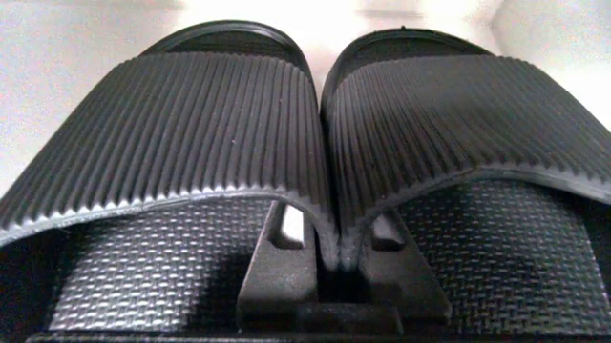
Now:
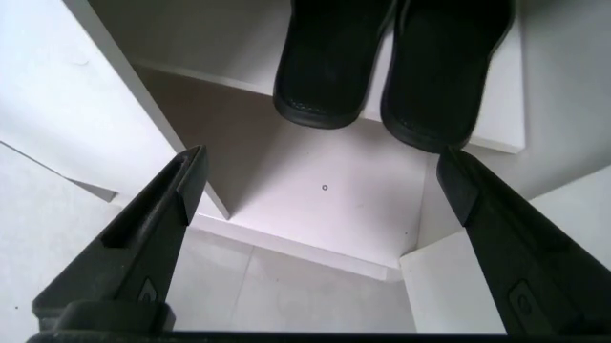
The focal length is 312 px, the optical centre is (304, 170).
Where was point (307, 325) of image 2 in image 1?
out of view
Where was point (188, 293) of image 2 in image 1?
out of view
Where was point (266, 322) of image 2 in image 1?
out of view
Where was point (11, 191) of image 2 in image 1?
out of view
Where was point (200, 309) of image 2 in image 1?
out of view
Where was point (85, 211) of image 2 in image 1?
out of view
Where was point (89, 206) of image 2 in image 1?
out of view
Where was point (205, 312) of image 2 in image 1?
out of view
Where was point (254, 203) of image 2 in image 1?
out of view
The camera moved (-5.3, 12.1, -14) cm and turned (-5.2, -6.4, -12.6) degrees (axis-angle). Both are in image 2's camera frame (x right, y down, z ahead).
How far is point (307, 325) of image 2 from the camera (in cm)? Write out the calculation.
Match in image 1: out of view, so can't triangulate
Depth by eye ≈ 53.2 cm
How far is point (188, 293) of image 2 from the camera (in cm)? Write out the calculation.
Match in image 1: out of view, so can't triangulate
Depth by eye ≈ 54.5 cm
